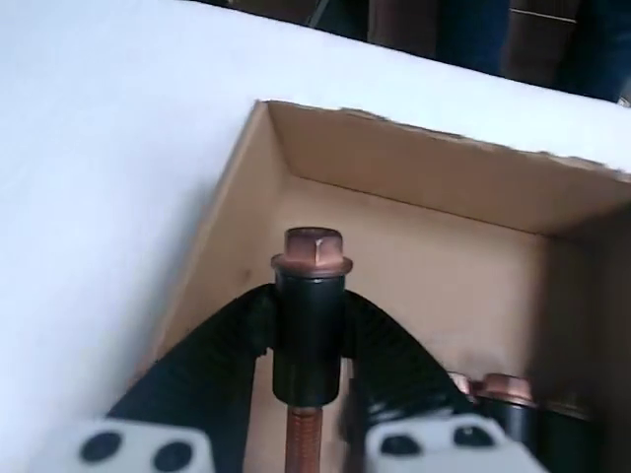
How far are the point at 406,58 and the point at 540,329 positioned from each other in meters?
0.165

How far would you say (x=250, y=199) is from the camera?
191 mm

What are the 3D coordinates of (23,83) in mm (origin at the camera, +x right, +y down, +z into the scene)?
(-183, -93, 270)

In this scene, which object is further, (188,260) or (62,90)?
(62,90)

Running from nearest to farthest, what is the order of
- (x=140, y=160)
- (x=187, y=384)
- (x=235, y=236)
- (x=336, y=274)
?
1. (x=187, y=384)
2. (x=336, y=274)
3. (x=235, y=236)
4. (x=140, y=160)

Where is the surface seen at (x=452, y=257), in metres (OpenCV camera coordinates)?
(0.057, 0.009, 0.199)

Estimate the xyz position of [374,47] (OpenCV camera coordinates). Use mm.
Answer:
(30, -112, 265)

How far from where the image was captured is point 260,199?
20.1 cm

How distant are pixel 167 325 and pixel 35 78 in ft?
0.704

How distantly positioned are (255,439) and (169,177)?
0.135 m

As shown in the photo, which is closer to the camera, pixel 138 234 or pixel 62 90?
pixel 138 234

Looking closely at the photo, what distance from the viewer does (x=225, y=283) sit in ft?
0.596

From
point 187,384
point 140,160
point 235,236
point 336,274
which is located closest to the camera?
point 187,384

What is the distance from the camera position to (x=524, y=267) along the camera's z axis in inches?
7.66

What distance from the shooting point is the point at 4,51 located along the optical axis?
0.935 ft

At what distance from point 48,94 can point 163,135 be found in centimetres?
8.3

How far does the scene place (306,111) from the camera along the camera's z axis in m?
0.179

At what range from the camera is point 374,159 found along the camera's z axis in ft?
0.632

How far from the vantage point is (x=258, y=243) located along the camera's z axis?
20.6cm

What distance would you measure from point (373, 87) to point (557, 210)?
0.120 meters

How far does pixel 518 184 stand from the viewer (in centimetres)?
17.9

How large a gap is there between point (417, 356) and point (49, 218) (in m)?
0.202

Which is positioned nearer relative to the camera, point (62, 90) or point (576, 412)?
point (576, 412)
